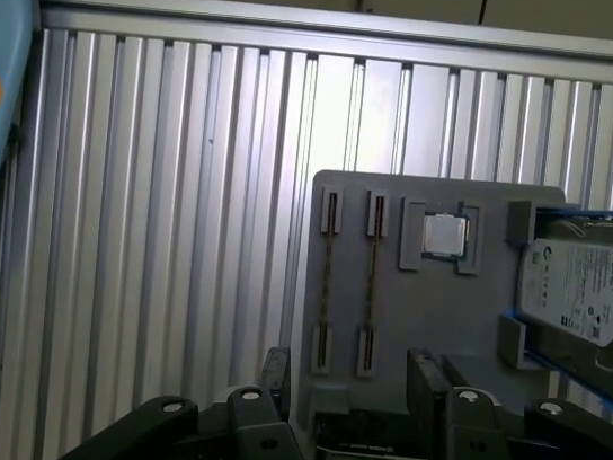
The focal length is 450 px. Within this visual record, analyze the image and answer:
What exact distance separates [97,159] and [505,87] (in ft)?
1.12

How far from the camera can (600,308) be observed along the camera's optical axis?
0.839 feet

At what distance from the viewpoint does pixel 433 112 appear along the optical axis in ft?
1.18

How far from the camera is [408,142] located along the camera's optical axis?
0.36 metres

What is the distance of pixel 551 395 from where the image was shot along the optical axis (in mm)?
368

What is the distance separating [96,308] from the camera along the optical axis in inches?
14.74

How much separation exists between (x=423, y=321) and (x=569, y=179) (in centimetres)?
17.0

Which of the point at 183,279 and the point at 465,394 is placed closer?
the point at 465,394

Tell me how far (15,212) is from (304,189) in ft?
0.79

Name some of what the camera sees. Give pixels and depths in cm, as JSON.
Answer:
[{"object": "holder", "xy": [451, 307], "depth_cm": 36.0}, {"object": "hard drive", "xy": [588, 285], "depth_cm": 26.7}]

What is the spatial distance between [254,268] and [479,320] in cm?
18.9

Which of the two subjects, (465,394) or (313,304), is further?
(313,304)

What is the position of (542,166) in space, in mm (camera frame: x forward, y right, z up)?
(363, 196, 53)

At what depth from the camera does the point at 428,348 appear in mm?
362

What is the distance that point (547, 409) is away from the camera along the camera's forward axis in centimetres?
10.3

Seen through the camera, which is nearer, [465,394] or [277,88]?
[465,394]

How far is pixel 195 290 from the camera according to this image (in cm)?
37.0

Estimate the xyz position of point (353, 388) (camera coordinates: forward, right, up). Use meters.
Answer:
(0.365, 0.038, -0.129)
